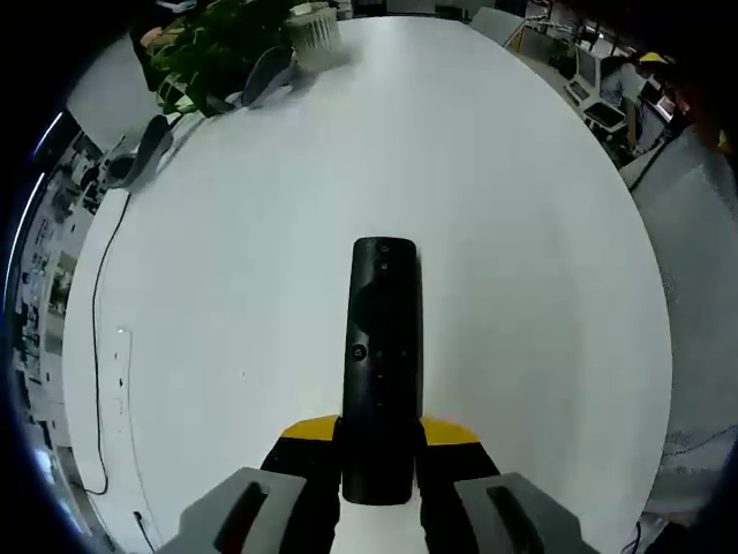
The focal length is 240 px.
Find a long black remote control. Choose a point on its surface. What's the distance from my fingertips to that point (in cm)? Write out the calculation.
Where the fingertips would meet: at (376, 391), depth ≈ 12.4 cm
Long black remote control: at (377, 427), depth ≈ 10.0 cm
Ahead = object depth - fingertip depth = 10.0 - 12.4 = -2.4 cm
Right of the fingertips ≈ 0.1 cm
Down from the fingertips ≈ 0.9 cm
Distance = sqrt(ahead^2 + right^2 + down^2) = sqrt((-2.4)^2 + 0.1^2 + 0.9^2) = 2.6 cm
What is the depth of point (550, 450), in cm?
10.8
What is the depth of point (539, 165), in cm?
17.3
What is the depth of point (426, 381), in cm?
13.0
